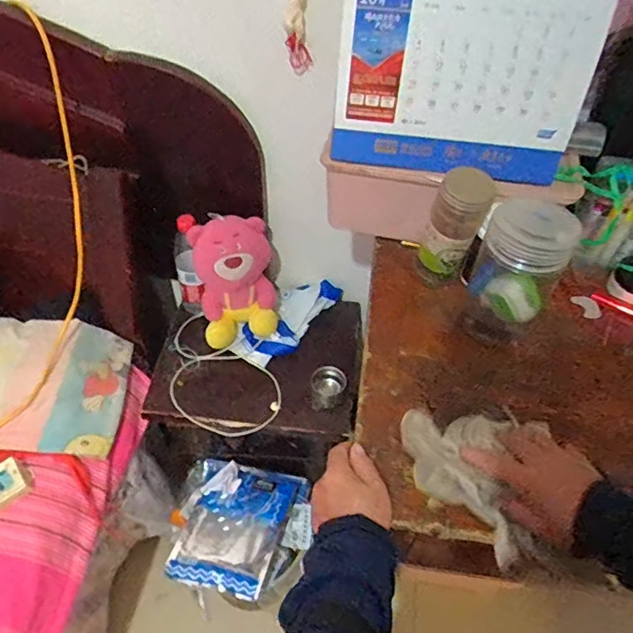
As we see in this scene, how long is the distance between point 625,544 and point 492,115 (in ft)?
1.430

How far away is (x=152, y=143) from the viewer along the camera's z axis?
90.2 cm

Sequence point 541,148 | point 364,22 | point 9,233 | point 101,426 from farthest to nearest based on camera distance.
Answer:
point 9,233, point 101,426, point 541,148, point 364,22

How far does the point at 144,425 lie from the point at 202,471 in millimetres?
181

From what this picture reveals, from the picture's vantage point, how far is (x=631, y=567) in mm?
424

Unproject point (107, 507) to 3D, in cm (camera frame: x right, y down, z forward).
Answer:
(-36.8, 33.7, 93.1)

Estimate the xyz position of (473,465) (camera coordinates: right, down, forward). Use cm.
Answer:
(14.5, 13.8, 48.7)

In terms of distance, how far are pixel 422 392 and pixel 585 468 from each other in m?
0.178

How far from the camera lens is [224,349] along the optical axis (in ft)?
3.428

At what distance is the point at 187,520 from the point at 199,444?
152mm

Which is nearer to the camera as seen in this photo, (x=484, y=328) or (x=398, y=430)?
(x=398, y=430)

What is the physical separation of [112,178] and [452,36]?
0.641 meters

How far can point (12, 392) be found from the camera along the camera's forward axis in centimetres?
90.5

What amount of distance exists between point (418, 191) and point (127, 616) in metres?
1.096

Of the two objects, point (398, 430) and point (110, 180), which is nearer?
point (398, 430)

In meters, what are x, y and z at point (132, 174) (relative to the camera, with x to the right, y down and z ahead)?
(-0.327, -0.253, 0.939)

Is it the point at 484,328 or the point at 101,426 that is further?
the point at 101,426

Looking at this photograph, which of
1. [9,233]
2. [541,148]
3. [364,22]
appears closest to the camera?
[364,22]

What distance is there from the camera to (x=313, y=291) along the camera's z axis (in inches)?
44.26

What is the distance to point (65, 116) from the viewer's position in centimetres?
83.7

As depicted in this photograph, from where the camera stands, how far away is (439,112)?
58.4cm

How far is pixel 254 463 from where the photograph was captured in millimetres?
1097

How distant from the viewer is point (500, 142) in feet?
1.985
